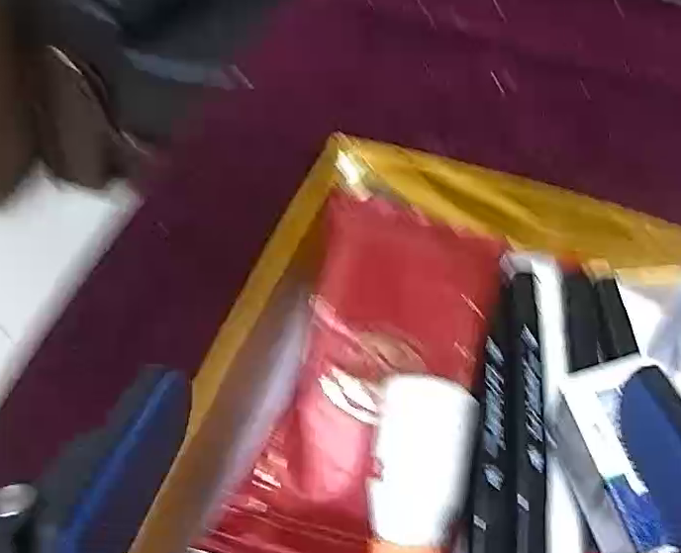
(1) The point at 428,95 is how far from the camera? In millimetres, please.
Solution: 387
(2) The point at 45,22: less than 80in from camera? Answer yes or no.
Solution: yes
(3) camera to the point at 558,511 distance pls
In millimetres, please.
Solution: 207
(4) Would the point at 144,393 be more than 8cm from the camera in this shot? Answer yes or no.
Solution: yes
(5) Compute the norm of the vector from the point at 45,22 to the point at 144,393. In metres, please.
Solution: 1.258
